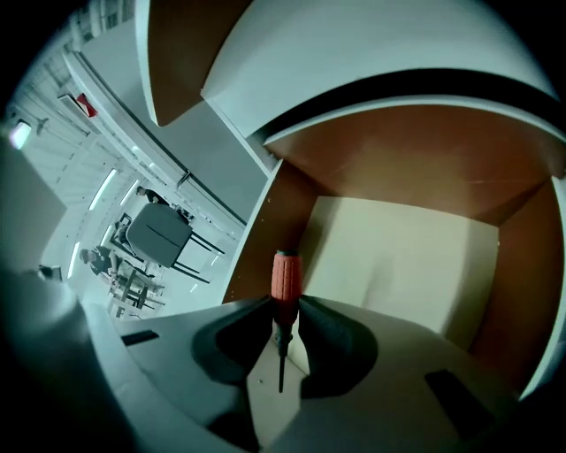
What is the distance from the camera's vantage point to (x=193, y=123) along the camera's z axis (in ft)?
1.07

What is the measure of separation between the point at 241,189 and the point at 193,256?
1.70 metres

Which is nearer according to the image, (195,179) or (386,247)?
(386,247)

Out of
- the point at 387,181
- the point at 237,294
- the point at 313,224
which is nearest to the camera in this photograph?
the point at 387,181

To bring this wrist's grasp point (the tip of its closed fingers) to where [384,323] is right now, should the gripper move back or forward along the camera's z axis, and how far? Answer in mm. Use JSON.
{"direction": "back", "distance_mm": 57}

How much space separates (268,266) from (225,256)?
48.41 inches

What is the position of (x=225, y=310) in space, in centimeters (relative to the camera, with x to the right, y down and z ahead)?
(-3.7, 5.1, 6.9)

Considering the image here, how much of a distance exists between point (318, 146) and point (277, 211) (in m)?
0.09

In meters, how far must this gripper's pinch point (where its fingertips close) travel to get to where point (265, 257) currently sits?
0.07

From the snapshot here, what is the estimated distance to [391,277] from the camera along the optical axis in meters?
0.12

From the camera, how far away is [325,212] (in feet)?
0.68

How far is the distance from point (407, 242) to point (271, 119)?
0.653ft

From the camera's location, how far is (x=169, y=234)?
81.2 cm

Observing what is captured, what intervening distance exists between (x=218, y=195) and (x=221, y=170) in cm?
9.4

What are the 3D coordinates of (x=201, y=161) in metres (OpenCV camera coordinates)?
(-0.294, -0.231, 0.386)

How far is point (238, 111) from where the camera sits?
0.340 ft

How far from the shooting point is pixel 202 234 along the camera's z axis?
1.78 meters

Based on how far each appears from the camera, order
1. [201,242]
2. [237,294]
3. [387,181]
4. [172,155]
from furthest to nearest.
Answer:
[201,242] > [172,155] > [237,294] > [387,181]

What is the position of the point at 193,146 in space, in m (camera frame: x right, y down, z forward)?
(-0.313, -0.276, 0.353)

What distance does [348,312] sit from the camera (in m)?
0.07

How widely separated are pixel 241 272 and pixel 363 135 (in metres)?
0.19

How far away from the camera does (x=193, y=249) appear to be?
175.8 cm

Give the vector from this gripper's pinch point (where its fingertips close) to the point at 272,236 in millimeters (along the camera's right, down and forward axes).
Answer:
(-11, -41, 71)

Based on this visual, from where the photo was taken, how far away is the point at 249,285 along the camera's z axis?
16.7 centimetres

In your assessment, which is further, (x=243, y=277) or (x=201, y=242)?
(x=201, y=242)

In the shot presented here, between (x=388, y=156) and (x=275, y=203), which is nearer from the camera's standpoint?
(x=388, y=156)

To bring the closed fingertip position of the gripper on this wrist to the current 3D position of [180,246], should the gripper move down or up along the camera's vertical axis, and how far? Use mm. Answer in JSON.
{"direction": "down", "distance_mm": 96}
